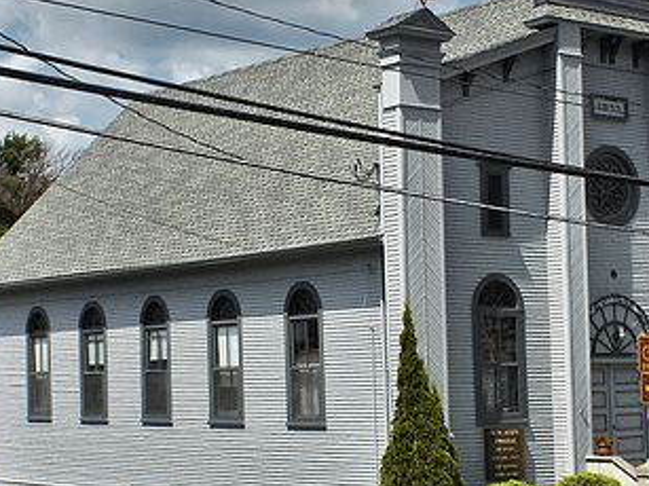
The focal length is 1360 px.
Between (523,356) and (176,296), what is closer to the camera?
(523,356)

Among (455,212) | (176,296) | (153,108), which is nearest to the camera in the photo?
(455,212)

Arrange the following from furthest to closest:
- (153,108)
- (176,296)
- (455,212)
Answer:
1. (153,108)
2. (176,296)
3. (455,212)

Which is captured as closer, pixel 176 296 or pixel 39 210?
pixel 176 296

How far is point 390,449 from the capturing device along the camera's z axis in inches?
888

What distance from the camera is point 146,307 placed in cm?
2981

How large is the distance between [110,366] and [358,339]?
28.9 feet

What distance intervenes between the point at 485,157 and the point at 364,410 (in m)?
8.05

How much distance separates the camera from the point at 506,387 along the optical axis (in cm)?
2417

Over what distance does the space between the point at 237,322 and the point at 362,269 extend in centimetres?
404

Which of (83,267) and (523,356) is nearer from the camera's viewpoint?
(523,356)

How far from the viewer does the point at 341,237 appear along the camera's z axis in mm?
23909

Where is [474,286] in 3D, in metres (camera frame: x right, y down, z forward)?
(2.65, 0.76, 23.97)

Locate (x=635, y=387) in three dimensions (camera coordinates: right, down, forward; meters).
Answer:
(6.04, 2.81, 26.23)

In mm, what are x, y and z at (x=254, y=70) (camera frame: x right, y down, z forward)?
(-1682, -4169, 33238)

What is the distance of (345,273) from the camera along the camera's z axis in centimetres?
2428

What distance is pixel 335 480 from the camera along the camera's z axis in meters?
24.4

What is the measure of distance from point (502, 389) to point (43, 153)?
43.7 metres

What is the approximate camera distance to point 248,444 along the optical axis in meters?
26.6

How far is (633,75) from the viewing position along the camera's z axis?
87.6 ft

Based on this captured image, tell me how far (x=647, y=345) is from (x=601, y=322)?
6684 mm

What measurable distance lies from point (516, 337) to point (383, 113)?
4.73 m

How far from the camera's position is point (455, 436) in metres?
23.3
